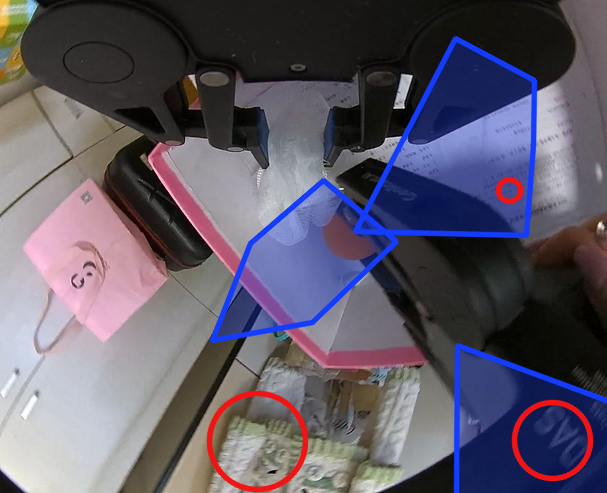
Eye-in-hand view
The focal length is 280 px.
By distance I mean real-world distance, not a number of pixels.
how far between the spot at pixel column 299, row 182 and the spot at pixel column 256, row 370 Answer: 1.025 metres.
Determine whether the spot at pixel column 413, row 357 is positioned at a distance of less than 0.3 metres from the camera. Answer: Yep.
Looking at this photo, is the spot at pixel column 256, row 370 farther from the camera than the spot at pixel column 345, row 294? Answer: Yep.
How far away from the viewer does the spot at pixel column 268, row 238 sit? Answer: 0.197 metres.
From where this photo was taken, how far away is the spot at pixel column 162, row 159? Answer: 0.143 metres.
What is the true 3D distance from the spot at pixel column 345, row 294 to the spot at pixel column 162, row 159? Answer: 0.193 metres.
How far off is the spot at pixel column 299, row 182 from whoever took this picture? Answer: 0.134 metres.
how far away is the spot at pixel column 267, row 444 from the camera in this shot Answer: 0.677 metres.
